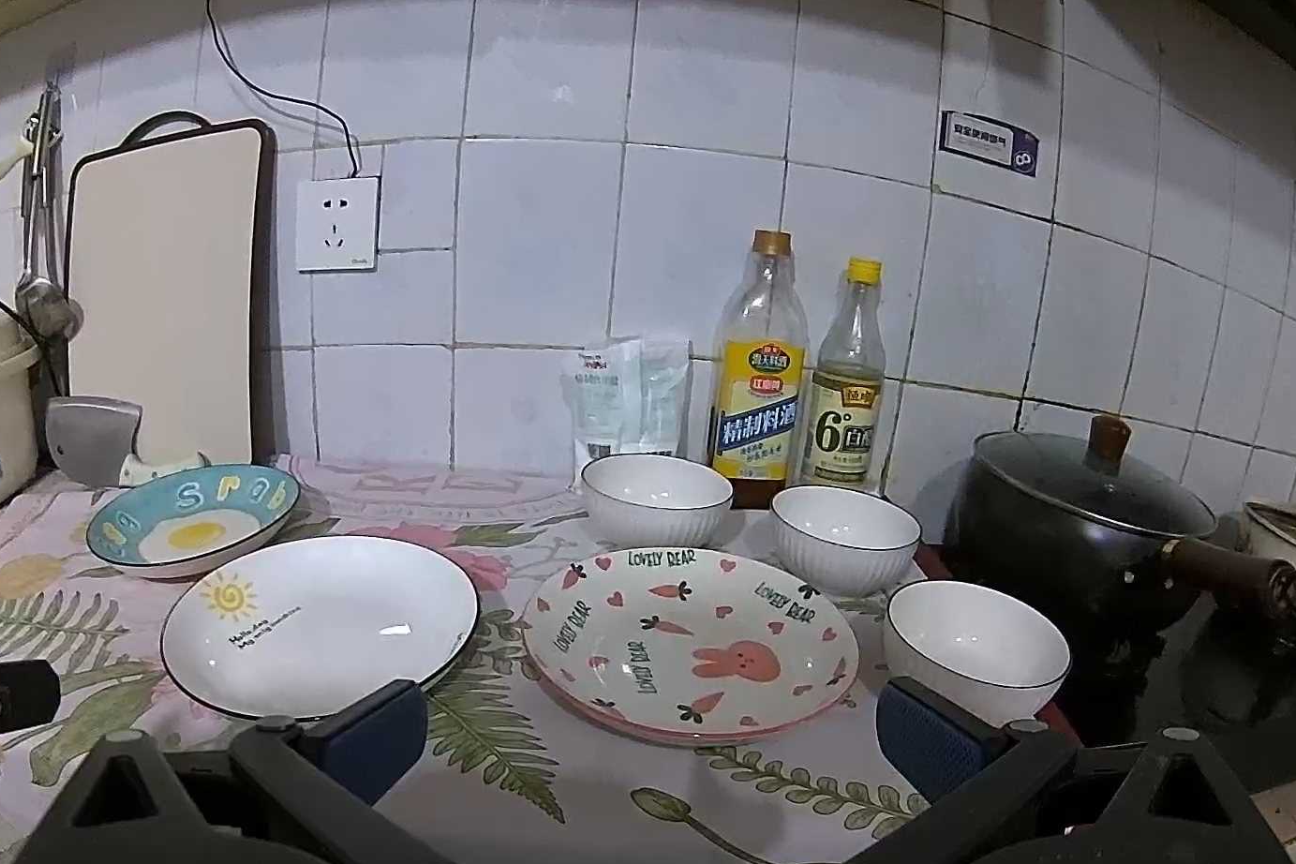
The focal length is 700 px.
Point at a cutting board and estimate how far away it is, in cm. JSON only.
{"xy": [169, 218], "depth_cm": 53.9}
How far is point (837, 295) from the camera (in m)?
0.646
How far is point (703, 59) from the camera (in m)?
0.544
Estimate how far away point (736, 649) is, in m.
0.441
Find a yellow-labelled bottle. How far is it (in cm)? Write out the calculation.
Position in the image: (762, 333)
Opposite edges: (750, 507), (770, 230)
Span in pixels = √((770 − 750)² + (507 − 230)²) = 278 px
Real span ≈ 26.1 cm
Distance from the camera = focal length × real span ÷ span in pixels = 700 × 26.1 ÷ 278 = 65.7 cm
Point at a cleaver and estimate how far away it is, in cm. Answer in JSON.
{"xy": [90, 434], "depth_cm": 58.6}
